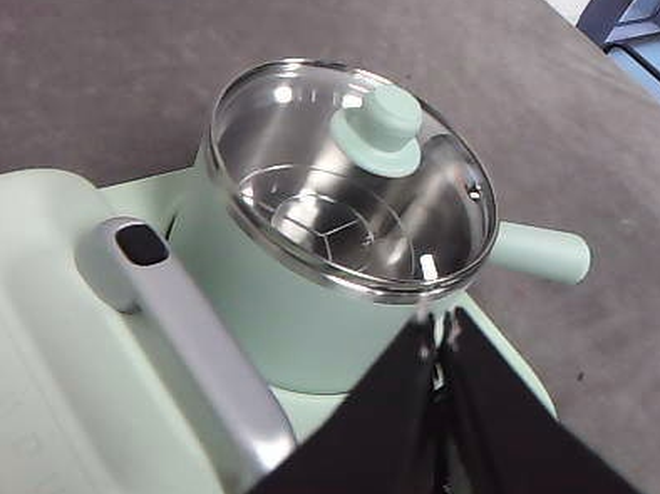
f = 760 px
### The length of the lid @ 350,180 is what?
Estimated 0.150 metres.

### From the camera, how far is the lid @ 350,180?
About 0.378 metres.

